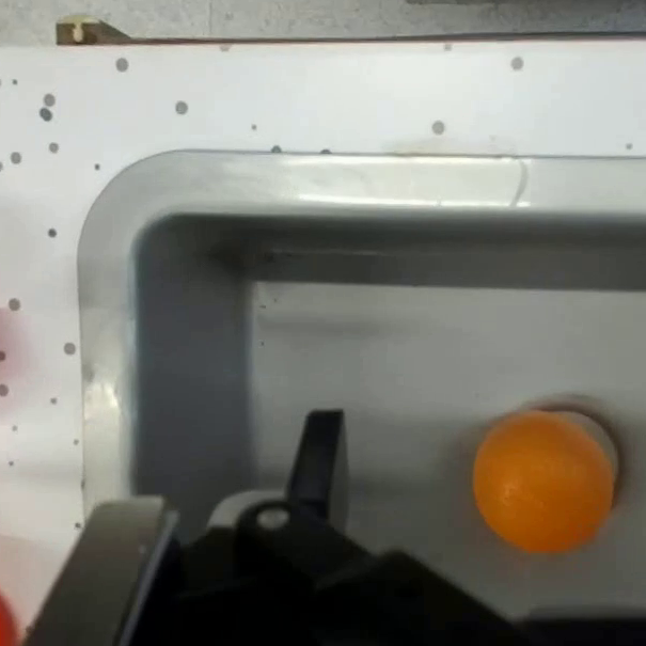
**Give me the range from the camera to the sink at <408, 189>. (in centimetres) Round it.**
19 centimetres.

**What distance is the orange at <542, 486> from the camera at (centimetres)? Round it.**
20 centimetres.

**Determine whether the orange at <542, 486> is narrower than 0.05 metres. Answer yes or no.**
Yes.

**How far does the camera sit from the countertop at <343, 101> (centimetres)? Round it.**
19 centimetres.

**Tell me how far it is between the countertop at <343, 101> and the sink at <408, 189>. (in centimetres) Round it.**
3 centimetres.

